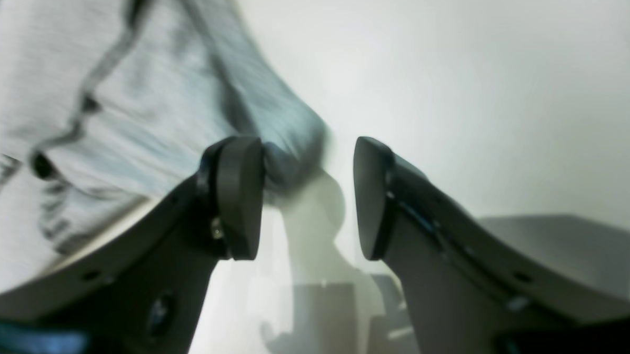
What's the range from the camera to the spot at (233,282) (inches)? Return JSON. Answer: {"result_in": 6.2}
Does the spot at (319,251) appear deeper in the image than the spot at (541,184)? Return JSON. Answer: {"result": true}
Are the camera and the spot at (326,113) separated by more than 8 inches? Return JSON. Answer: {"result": false}
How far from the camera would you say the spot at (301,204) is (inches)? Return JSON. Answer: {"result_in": 5.6}
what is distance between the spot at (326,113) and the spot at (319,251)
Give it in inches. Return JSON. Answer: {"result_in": 2.6}
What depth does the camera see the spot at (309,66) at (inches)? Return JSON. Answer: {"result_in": 5.4}
